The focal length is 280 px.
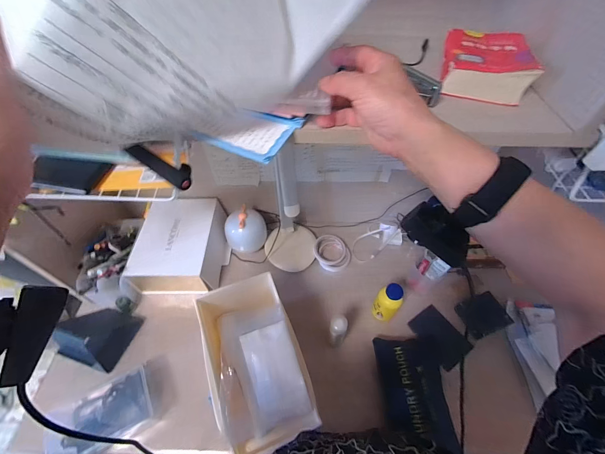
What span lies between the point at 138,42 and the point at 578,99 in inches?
17.42

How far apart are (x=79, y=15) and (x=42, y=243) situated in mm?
589

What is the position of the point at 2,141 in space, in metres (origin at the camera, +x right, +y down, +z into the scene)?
(-0.181, -0.052, 0.168)

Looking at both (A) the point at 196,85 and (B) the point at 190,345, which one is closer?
(A) the point at 196,85

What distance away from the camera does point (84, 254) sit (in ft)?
2.217

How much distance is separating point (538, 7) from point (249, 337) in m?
0.620

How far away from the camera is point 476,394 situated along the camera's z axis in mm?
696

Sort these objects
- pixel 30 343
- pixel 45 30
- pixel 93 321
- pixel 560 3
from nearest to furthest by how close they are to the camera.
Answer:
pixel 45 30 < pixel 30 343 < pixel 560 3 < pixel 93 321

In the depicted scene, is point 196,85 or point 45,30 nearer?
point 45,30

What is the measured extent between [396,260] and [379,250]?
0.073 m

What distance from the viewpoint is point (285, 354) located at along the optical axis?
1.497 ft

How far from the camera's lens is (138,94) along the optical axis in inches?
8.34

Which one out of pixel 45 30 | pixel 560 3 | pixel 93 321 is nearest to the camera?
pixel 45 30

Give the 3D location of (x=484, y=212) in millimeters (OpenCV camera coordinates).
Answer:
(159, -12, 242)

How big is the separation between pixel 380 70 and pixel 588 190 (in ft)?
1.260

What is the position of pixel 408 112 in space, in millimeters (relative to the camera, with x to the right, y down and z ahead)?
(90, -98, 238)

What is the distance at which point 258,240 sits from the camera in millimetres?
774

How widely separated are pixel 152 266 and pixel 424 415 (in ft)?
2.156

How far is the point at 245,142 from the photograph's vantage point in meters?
0.297

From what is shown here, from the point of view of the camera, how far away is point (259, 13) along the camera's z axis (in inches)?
8.50

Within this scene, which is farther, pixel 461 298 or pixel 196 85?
pixel 461 298

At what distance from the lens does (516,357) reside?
25.31 inches

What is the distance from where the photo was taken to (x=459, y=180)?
9.48 inches
